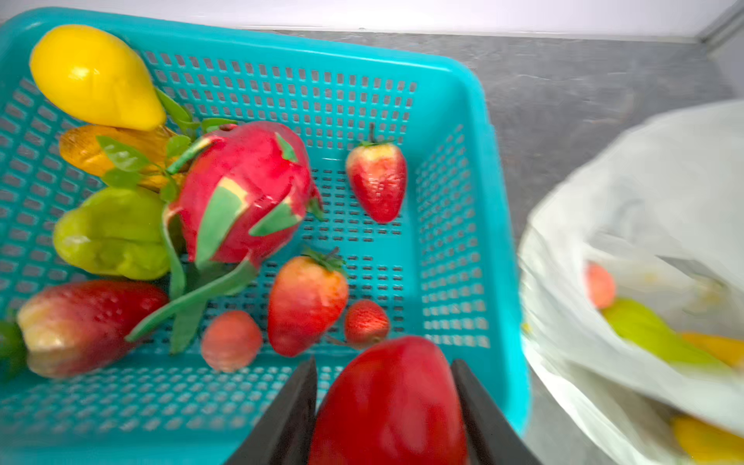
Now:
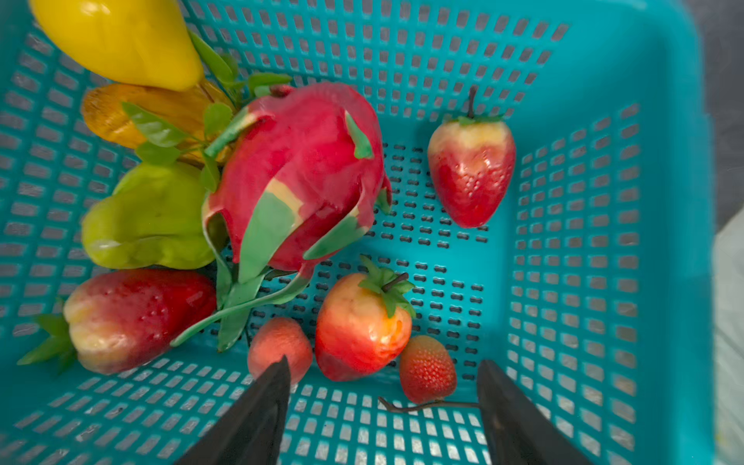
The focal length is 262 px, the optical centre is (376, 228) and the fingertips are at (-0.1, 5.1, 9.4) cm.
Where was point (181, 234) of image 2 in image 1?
[141, 240]
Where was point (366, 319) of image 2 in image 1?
[312, 276]
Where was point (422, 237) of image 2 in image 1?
[351, 236]
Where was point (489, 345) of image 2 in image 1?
[411, 312]
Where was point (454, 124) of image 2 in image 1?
[360, 147]
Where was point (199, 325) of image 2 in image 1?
[155, 316]
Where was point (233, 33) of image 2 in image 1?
[189, 91]
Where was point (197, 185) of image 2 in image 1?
[156, 202]
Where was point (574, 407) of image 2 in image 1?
[460, 337]
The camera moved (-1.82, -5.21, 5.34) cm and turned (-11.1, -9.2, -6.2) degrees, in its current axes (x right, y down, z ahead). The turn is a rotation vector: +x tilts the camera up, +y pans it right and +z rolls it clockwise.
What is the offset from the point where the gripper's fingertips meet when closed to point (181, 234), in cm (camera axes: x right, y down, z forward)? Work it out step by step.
Same point in image 1: (141, 240)
Lens distortion: small
Corrected for the turn = (141, 240) rotated by (11.1, 9.2, 6.2) degrees = (207, 170)
Parallax in y = 170 - 234 = -64 px
Pixels from centre = 170 - 228 = -58 px
Depth = (focal length * move down - pixels from centre * move ahead) / parallax = (262 * (-5.21) - (-58) * 5.34) / (-64) = (-1365.02 - (-309.72)) / (-64) = -1055.3 / (-64) = 16.5 cm
Right of the camera = (x - centre x) * depth / focal length = (181 - 376) * 16.5 / 262 = -12.3 cm
Down from the camera = (y - centre y) * depth / focal length = (234 - 228) * 16.5 / 262 = 0.4 cm
From the fingertips = (right, down, depth) - fingertips = (-12.3, 0.4, 16.5) - (-0.1, 5.1, 9.4) = (-12.2, -4.7, 7.1) cm
Would closing now pinch that exact spot? no
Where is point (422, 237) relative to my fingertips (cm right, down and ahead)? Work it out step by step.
Same point in image 1: (351, 236)
Lens distortion: small
Corrected for the turn = (351, 236) rotated by (11.1, 9.2, 6.2) degrees = (395, 184)
Parallax in y = 184 - 237 = -53 px
Pixels from centre = 184 - 228 = -44 px
Depth = (focal length * move down - pixels from centre * move ahead) / parallax = (262 * (-5.21) - (-44) * 5.34) / (-53) = (-1365.02 - (-234.96)) / (-53) = -1130.06 / (-53) = 21.3 cm
Right of the camera = (x - centre x) * depth / focal length = (422 - 376) * 21.3 / 262 = 3.7 cm
Down from the camera = (y - centre y) * depth / focal length = (237 - 228) * 21.3 / 262 = 0.7 cm
From the fingertips = (right, down, depth) - fingertips = (3.7, 0.7, 21.3) - (-0.1, 5.1, 9.4) = (3.8, -4.4, 11.9) cm
Would closing now pinch that exact spot? no
